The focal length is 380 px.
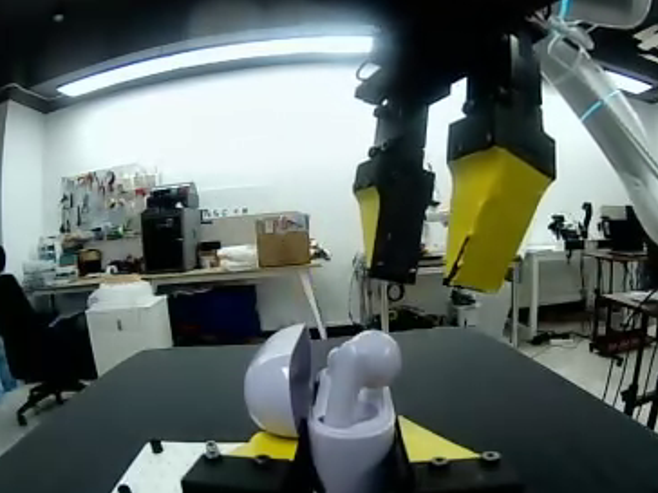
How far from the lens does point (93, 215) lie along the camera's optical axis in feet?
10.154

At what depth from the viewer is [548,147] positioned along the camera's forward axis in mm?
96

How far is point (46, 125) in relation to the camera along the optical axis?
10.250 ft

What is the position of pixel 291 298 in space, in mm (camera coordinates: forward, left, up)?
(3103, 306, -427)

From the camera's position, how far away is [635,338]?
2231 millimetres

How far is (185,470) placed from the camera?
0.282 meters

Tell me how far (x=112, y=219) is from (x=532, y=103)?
142.44 inches

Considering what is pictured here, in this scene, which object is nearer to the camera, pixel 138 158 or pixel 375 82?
pixel 375 82

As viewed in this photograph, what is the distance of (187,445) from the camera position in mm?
325

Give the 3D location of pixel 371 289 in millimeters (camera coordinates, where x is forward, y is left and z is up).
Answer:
(2612, -292, -299)

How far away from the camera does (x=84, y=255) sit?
9.794 feet

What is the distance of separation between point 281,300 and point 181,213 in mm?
1076

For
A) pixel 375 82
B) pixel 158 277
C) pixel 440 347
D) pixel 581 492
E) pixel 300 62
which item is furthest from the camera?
pixel 300 62

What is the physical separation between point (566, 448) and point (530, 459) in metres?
0.041

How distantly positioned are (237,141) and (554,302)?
3202mm

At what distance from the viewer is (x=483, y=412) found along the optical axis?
367 mm

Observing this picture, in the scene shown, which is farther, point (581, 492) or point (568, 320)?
point (568, 320)

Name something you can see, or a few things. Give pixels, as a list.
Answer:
- lid (281, 380)
